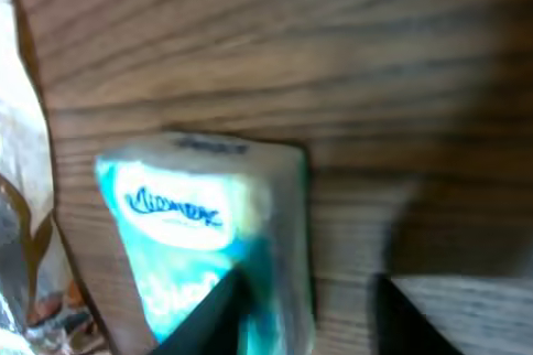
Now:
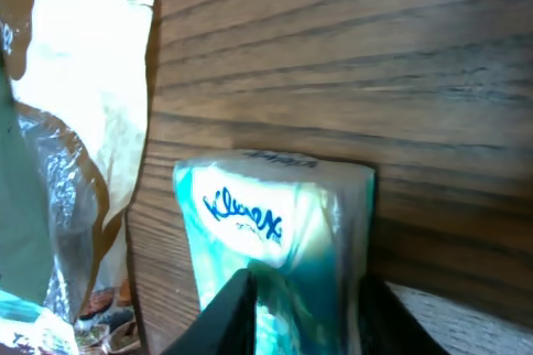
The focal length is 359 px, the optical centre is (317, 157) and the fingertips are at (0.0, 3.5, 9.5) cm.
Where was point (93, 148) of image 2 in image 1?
out of view
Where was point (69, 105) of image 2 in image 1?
out of view
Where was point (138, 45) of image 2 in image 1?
[6, 45]
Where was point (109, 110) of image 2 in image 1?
[1, 116]
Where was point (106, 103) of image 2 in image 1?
out of view
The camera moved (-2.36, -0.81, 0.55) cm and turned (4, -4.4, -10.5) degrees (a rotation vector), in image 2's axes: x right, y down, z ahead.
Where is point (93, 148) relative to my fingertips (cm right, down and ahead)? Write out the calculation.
Match in image 1: out of view, so can't triangulate
Depth by eye ≈ 13.5 cm
Right of the camera = (x - centre x) · depth / focal length = (93 - 317) · 13.5 / 359 = -8.4 cm
Down from the camera = (y - centre y) · depth / focal length = (148 - 157) · 13.5 / 359 = -0.3 cm
From the fingertips = (right, down, depth) - fingertips = (-8.4, -0.3, 13.5) - (0.0, 3.5, 9.5) = (-8.4, -3.8, 4.0) cm
Between the fingers? no
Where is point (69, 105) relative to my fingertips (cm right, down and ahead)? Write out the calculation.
Match in image 1: out of view, so can't triangulate
Depth by eye ≈ 13.0 cm
Right of the camera = (x - centre x) · depth / focal length = (69 - 317) · 13.0 / 359 = -9.0 cm
Down from the camera = (y - centre y) · depth / focal length = (105 - 157) · 13.0 / 359 = -1.9 cm
From the fingertips = (right, down, depth) - fingertips = (-9.0, -1.9, 13.0) - (0.0, 3.5, 9.5) = (-9.0, -5.4, 3.5) cm
Between the fingers? no
